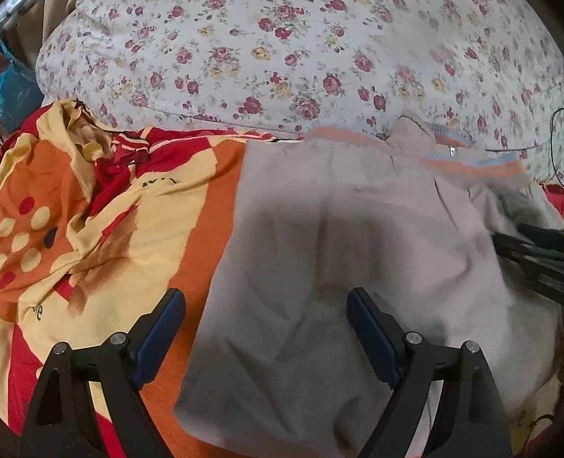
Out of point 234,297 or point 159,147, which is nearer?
point 234,297

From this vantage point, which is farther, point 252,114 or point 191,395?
point 252,114

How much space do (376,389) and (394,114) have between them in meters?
0.307

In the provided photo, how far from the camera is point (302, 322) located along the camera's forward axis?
0.110 meters

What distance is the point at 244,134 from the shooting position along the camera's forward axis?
0.295 meters

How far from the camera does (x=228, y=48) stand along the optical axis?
0.243m

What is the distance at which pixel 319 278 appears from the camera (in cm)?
12.3

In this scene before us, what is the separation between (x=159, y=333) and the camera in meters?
0.076

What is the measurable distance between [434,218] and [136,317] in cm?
22.6

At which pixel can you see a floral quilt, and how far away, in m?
(277, 54), 0.241 m

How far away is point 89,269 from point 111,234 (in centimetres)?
4.5

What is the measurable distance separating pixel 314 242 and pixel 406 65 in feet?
0.968

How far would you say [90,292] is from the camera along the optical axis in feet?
0.453

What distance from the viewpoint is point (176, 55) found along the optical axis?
24.8cm

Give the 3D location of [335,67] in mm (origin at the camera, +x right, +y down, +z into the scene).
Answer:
(73, -207, 241)

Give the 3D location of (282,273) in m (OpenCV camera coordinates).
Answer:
(0.000, 0.024, 0.123)

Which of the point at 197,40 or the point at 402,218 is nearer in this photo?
the point at 402,218

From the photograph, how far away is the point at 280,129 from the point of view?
290 millimetres
